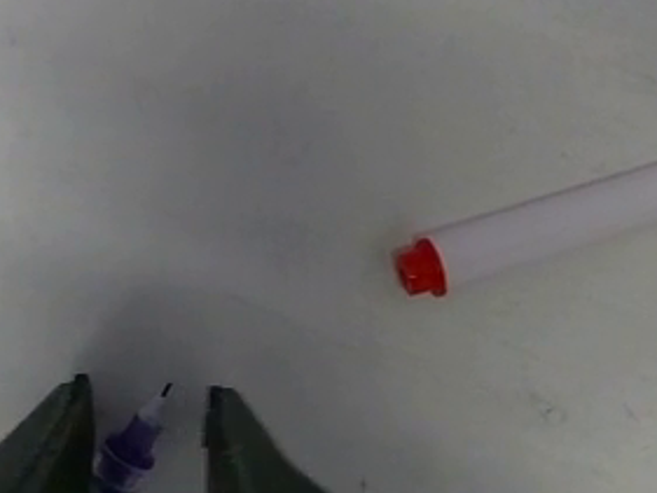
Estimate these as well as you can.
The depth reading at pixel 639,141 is 15.7 cm.
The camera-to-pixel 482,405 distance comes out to 16.6 cm.
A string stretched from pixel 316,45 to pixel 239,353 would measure 5.1 cm.
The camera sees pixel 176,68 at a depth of 13.4 cm.
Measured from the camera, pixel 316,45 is 13.9 cm away.
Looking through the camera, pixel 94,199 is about 13.7 cm away.
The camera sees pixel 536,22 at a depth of 14.6 cm.
